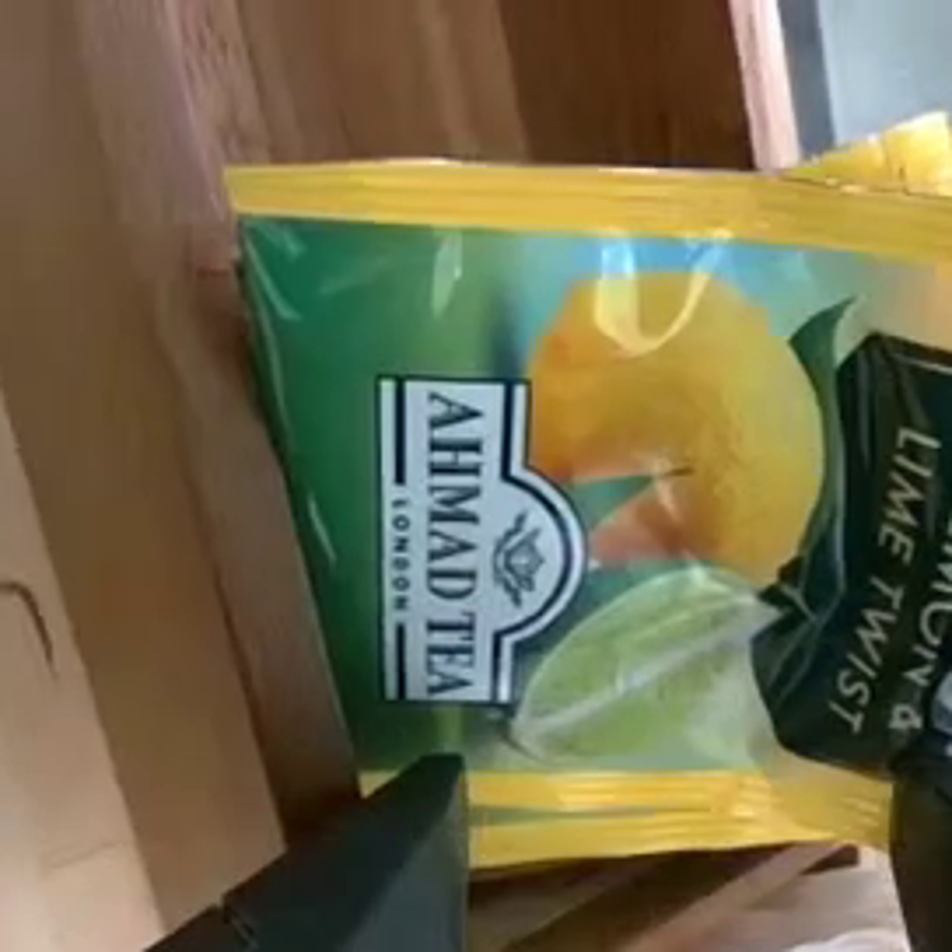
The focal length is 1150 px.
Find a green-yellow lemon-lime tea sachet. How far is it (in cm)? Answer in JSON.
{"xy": [712, 418], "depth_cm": 10.5}
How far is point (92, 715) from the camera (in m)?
0.13
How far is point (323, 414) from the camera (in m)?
0.10
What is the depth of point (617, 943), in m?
0.12
